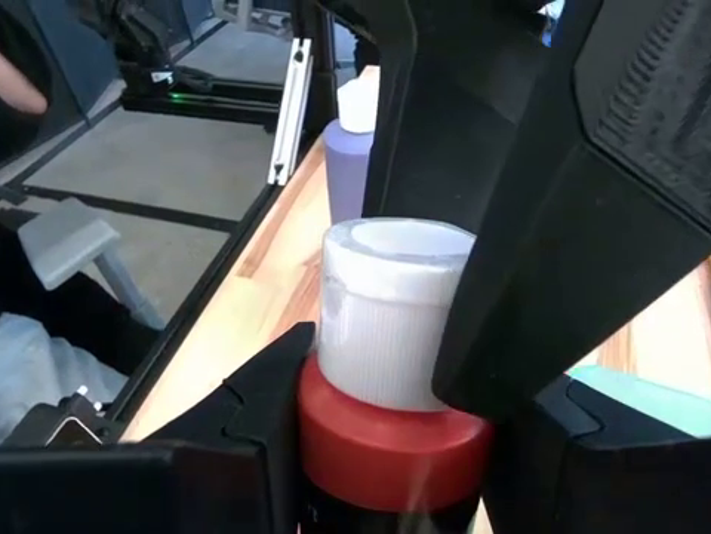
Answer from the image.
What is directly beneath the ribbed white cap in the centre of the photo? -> A red bottle top
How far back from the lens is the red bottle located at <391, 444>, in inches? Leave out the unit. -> 3
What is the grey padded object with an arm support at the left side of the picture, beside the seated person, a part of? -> Chair
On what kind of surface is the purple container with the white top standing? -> It is standing on a light wooden tabletop.
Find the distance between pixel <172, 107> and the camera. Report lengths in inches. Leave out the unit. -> 24
